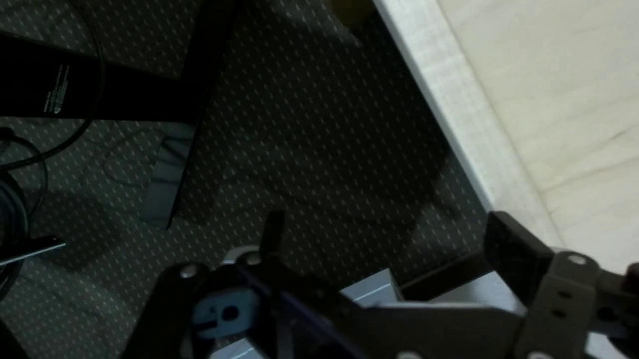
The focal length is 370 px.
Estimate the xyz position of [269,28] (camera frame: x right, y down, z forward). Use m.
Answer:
(-0.112, -0.335, 0.799)

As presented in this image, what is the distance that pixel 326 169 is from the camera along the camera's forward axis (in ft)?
2.740

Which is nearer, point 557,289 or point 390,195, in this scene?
point 557,289

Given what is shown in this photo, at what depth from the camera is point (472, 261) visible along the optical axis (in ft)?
2.658

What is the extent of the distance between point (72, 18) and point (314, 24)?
0.585m

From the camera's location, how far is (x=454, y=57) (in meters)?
0.155

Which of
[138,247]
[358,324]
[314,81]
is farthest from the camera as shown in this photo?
[138,247]

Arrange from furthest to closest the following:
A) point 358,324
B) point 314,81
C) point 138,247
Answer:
point 138,247, point 314,81, point 358,324

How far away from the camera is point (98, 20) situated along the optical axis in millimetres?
855

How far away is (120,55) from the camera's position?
86.3cm

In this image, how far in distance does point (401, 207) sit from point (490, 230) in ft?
2.230

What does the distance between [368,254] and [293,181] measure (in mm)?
245

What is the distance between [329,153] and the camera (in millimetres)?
828

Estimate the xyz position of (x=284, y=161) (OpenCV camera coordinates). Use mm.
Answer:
(-84, -45, 844)

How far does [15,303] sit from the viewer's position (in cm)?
99.9

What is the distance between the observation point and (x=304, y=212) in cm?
85.9

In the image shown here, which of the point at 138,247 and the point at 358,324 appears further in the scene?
the point at 138,247

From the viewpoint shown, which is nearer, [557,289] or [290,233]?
[557,289]

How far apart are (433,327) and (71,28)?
108.1 cm

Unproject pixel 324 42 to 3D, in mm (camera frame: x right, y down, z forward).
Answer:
(8, -301, 789)

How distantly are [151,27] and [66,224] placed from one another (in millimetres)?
545

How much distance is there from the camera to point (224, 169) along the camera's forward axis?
86.5cm

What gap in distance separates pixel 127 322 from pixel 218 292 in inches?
41.02
